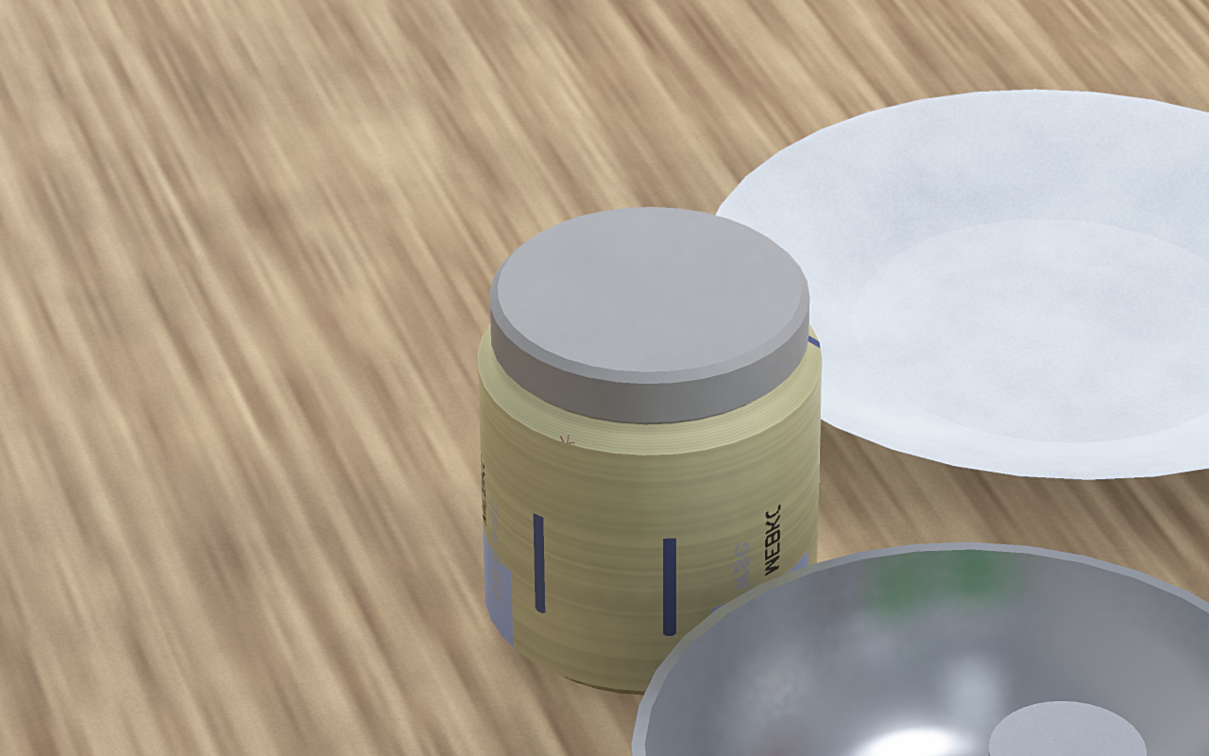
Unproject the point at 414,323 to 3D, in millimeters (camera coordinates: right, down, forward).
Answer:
(-53, -15, 1176)

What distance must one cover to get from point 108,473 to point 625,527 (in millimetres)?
179

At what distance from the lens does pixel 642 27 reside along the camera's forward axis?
1.315 meters

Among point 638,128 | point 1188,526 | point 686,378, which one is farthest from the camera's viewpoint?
point 638,128

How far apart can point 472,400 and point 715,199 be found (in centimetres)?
12.3

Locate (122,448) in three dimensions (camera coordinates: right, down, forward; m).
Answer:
(-0.129, 0.019, 1.127)

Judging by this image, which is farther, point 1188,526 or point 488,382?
point 1188,526

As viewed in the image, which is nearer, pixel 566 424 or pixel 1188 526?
pixel 566 424

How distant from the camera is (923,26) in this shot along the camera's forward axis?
4.310ft

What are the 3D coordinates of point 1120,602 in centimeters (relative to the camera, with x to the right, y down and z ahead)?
(12.3, 5.3, 100.3)

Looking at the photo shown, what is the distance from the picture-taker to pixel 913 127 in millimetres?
1225

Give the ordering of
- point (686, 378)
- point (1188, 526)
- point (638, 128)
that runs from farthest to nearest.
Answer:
point (638, 128), point (1188, 526), point (686, 378)

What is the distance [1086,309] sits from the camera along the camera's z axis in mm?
1172

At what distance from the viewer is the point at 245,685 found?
41.02 inches

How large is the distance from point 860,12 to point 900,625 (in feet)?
1.165

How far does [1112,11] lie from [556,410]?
0.386 meters

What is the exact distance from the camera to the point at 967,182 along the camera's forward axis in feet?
3.995

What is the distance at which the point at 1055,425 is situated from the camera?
3.692ft

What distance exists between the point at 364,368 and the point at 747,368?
19.7 cm

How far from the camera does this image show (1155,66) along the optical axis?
1292mm

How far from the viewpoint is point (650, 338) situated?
994 millimetres

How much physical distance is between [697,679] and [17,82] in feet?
1.317

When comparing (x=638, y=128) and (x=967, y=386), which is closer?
(x=967, y=386)
